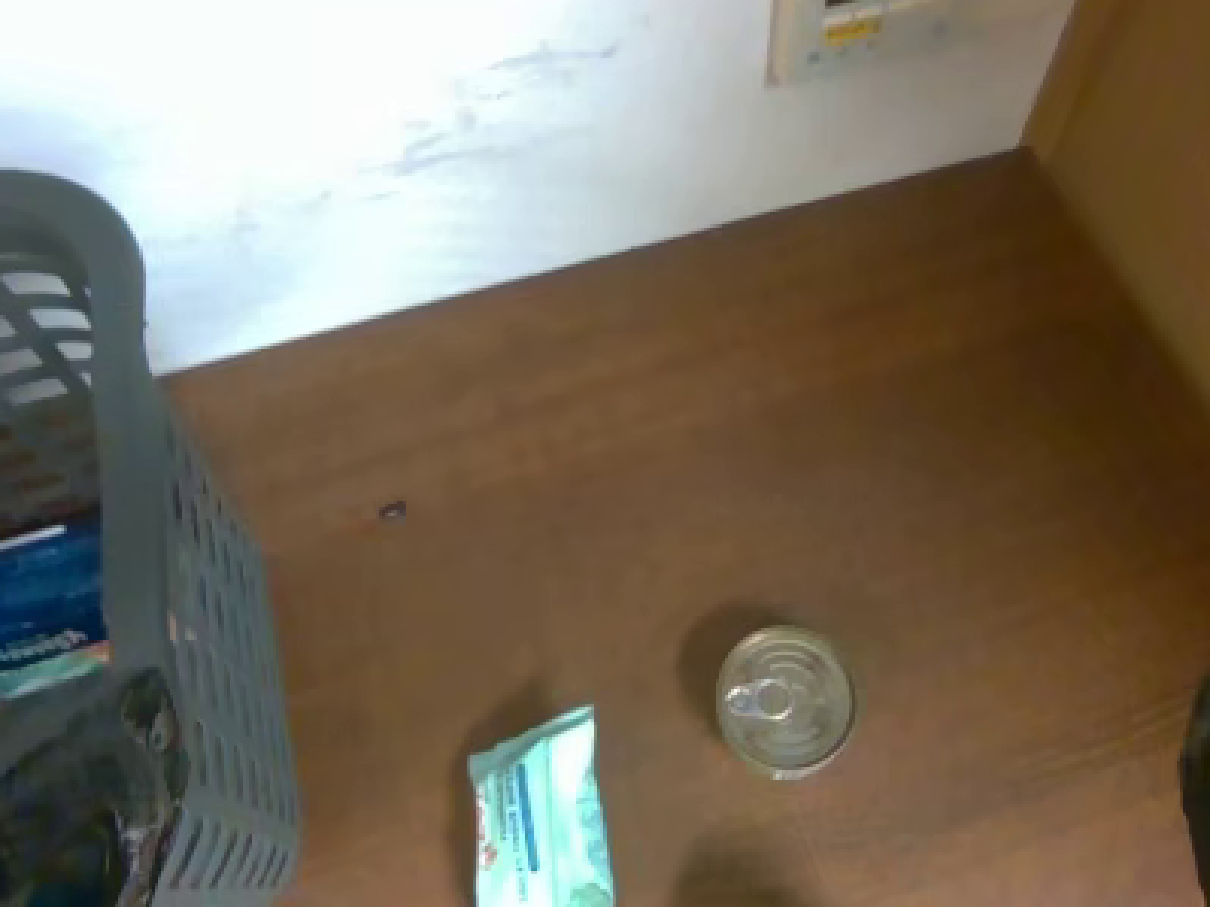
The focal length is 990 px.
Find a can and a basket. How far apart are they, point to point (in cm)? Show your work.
Can: at (783, 699), depth ≈ 52.3 cm
Basket: at (31, 362), depth ≈ 44.0 cm
Difference in the image plane ≈ 39.0 cm
Depth difference = 52.3 - 44.0 = 8.3 cm
Distance = sqrt(difference in the image plane^2 + depth difference^2) = sqrt(39.0^2 + 8.3^2) = 39.9 cm
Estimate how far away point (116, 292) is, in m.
0.351
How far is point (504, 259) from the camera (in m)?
0.679
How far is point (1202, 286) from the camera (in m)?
0.635
